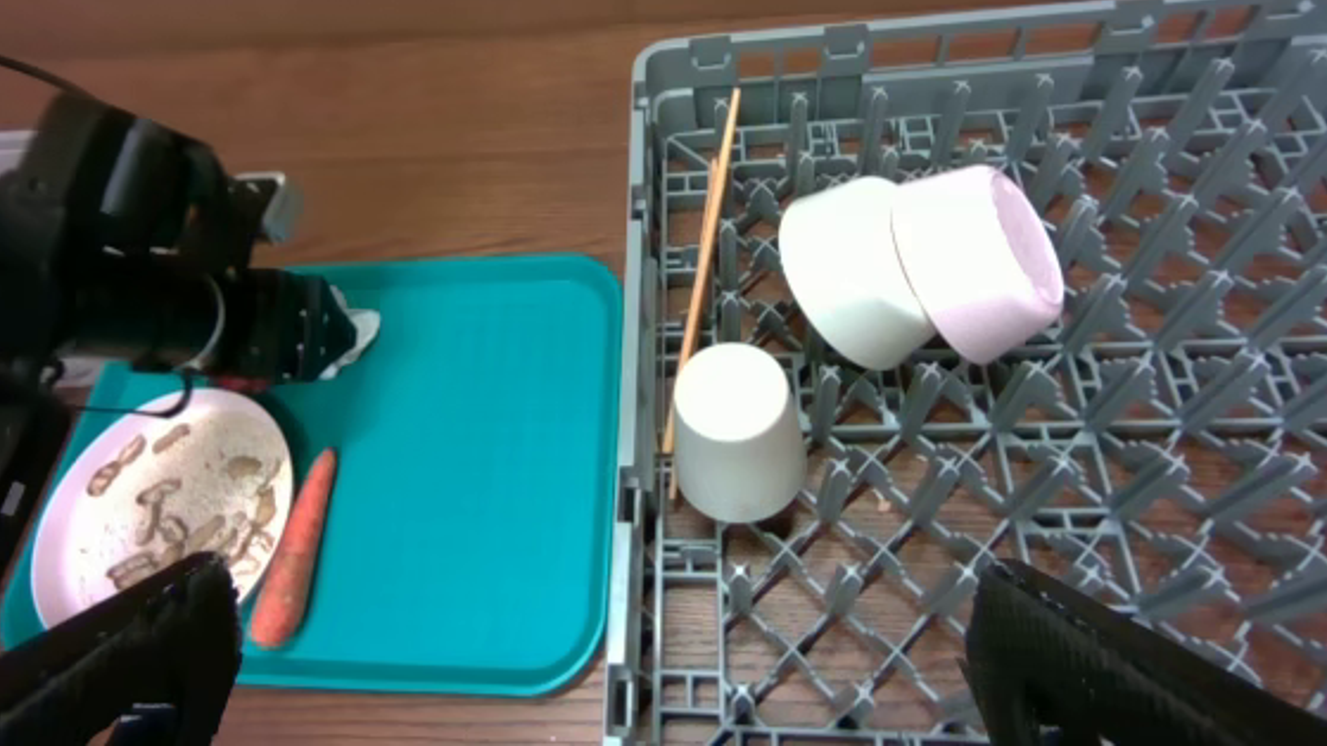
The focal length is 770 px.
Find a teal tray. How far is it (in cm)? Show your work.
Position in the image: (468, 416)
Endpoints: (420, 689), (442, 262)
Span in pixels = √((442 − 420)² + (689 − 262)²) = 428 px
Actual span ≈ 30.1 cm
Distance = focal length × actual span / span in pixels = 770 × 30.1 / 428 = 54.2 cm
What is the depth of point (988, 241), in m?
0.404
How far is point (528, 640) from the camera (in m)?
0.455
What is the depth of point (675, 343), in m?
0.534
